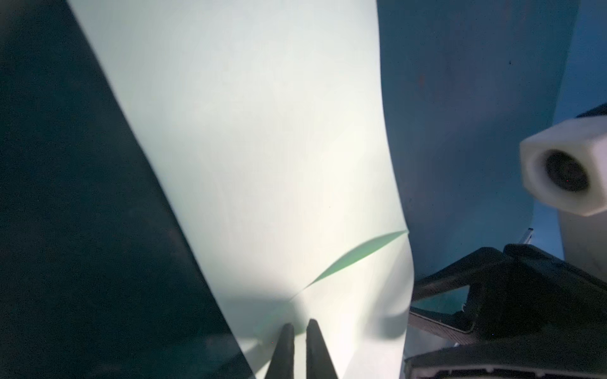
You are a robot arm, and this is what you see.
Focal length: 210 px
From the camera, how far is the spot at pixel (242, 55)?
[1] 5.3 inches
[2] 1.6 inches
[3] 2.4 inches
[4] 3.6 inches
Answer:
[3]
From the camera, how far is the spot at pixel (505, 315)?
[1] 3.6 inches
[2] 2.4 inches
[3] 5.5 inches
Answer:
[3]
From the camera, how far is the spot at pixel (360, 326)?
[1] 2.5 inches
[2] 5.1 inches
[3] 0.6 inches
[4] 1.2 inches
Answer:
[2]
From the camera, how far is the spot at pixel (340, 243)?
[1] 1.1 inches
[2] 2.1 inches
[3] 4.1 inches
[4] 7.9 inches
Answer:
[3]
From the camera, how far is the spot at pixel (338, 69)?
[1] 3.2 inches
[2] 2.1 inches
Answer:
[1]
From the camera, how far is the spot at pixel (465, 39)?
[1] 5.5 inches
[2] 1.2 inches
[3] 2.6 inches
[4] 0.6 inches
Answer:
[1]
